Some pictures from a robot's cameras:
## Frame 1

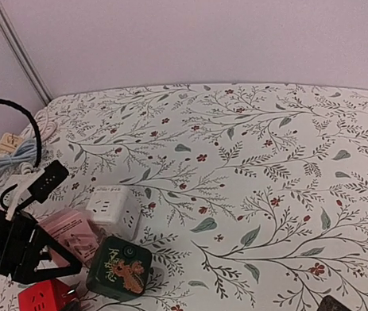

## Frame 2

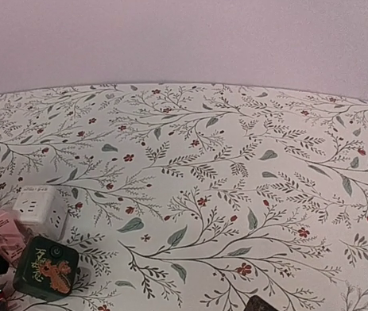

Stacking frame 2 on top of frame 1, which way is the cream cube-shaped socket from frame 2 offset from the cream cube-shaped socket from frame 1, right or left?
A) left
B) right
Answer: A
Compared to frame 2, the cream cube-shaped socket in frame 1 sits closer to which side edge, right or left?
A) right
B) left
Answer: A
